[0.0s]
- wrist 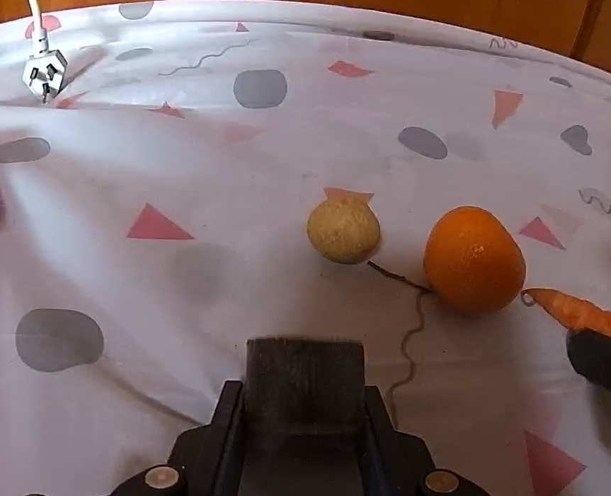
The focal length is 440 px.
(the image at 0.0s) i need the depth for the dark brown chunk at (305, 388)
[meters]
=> 0.102 meters
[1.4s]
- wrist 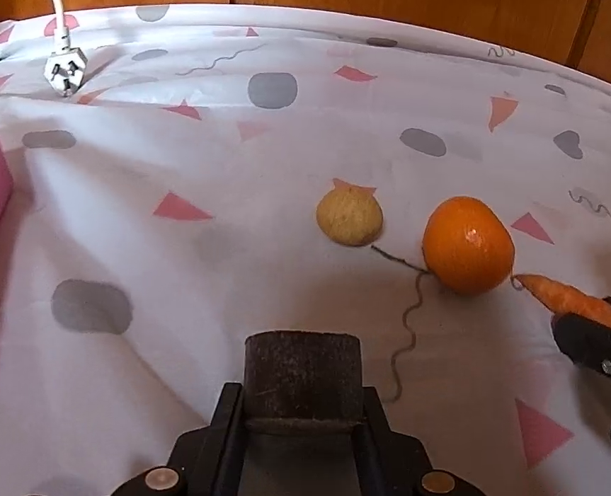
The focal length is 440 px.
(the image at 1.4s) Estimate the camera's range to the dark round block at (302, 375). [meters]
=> 0.101 meters
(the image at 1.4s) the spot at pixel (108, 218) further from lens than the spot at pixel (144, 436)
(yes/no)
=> yes
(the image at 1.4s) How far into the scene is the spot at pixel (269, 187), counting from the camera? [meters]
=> 0.202 meters
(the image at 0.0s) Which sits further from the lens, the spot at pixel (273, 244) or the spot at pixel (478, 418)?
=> the spot at pixel (273, 244)
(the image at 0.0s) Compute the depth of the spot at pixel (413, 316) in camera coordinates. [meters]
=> 0.149 meters
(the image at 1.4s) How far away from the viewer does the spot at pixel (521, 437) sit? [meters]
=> 0.125 meters
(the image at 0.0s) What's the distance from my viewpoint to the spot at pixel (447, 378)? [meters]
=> 0.132 meters
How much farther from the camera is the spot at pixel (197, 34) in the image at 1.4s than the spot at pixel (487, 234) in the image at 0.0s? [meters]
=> 0.203 meters
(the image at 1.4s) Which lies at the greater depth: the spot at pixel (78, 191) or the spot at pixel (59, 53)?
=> the spot at pixel (59, 53)
